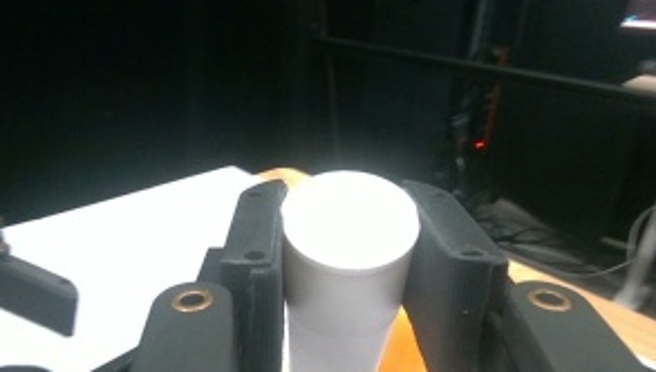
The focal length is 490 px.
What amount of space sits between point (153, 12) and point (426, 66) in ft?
2.15

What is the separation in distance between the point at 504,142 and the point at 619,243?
55.1cm

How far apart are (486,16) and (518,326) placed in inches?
83.68

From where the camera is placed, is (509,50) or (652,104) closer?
(652,104)

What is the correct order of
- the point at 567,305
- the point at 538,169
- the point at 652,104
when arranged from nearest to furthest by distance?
1. the point at 567,305
2. the point at 652,104
3. the point at 538,169

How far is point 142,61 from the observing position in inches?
42.28

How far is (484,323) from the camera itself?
73mm

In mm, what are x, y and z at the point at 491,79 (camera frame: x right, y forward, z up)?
(362, 1118, 238)

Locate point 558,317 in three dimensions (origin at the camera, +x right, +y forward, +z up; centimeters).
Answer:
(3.0, 6.5, -1.7)

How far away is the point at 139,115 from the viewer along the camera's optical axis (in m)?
1.10

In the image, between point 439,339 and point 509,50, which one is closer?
point 439,339

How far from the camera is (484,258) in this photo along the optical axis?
2.74 inches

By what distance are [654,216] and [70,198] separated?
158.3cm

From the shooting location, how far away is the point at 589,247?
5.699 feet

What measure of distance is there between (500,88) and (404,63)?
2.910 feet

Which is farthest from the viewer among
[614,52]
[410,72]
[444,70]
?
[614,52]

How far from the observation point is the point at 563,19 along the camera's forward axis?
1822 millimetres

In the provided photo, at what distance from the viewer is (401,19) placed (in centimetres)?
149.4

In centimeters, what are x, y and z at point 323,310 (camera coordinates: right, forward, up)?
(-0.1, 8.7, -2.2)

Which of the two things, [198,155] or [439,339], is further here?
[198,155]

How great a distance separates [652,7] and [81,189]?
1.50 m

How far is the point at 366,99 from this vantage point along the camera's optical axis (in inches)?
61.13

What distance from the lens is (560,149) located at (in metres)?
1.78
